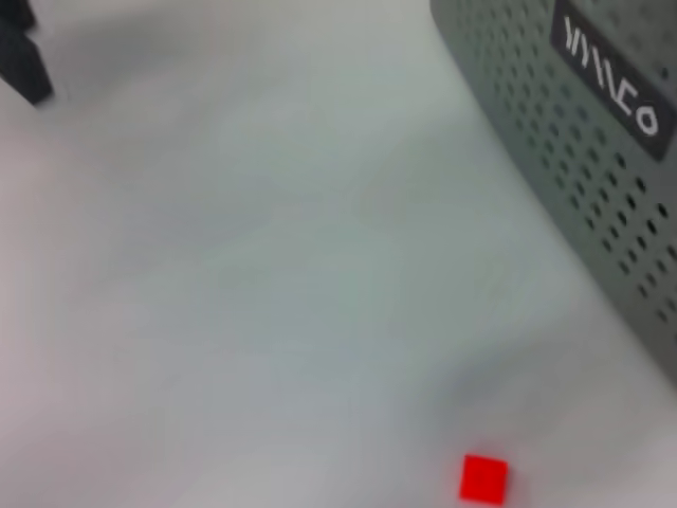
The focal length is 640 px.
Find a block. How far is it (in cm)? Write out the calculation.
Pixel: (483, 477)
Edge pixels: (460, 477), (510, 484)
Size in the image = √((510 - 460)² + (484 - 477)²) = 50 px
Real size ≈ 1.9 cm
Depth = focal length × real size / size in the image = 640 × 1.9 / 50 = 24.3 cm
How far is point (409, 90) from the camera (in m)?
0.333
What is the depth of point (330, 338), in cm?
28.2
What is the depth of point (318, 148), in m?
0.326
